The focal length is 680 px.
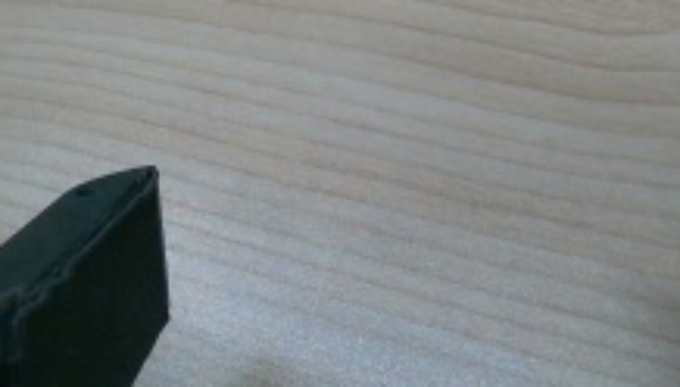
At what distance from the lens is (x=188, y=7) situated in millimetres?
168

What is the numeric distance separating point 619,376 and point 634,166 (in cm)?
4.0

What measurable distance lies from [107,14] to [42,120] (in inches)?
1.33

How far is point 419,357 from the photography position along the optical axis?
11.4 centimetres

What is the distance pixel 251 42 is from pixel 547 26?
0.222 feet

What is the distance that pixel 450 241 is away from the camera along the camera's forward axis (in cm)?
12.3

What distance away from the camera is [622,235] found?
0.12 metres

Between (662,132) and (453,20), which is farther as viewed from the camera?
(453,20)

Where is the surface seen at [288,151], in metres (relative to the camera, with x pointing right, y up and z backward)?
(-0.010, 0.009, -0.140)

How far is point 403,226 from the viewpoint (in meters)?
0.13

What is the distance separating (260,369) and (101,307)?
0.05 m

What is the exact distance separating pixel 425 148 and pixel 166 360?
6.2 centimetres

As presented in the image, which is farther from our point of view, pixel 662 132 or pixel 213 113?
pixel 213 113

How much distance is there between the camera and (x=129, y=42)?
16.5 centimetres

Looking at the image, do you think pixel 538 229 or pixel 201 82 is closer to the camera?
pixel 538 229

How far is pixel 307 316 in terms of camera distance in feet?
0.40

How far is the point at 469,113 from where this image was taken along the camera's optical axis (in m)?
0.14

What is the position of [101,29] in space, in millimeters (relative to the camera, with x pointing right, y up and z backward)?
(-59, 41, -169)

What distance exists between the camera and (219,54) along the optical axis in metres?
0.16

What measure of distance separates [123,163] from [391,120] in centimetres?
5.7

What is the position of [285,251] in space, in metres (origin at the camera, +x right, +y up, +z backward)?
(-0.010, -0.011, -0.128)
